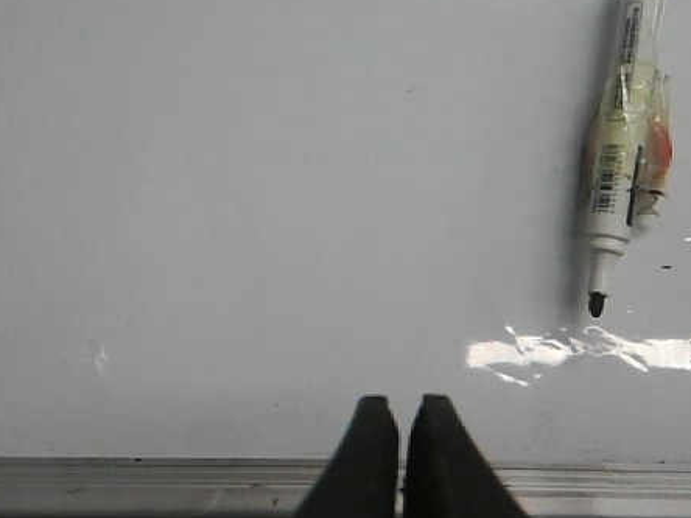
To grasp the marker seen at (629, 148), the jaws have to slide right.
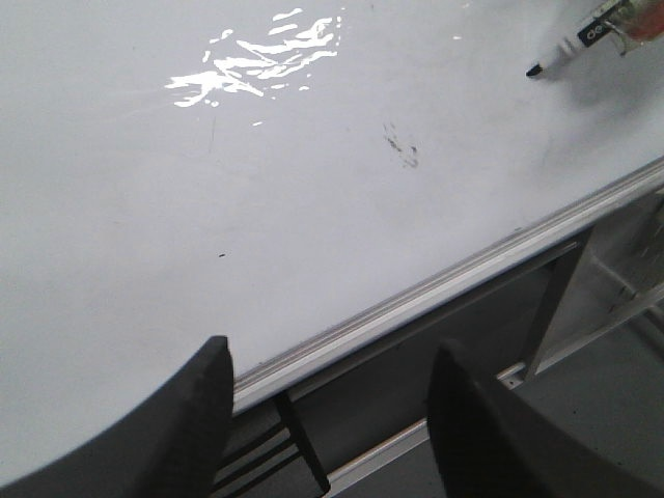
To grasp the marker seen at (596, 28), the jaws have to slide right.
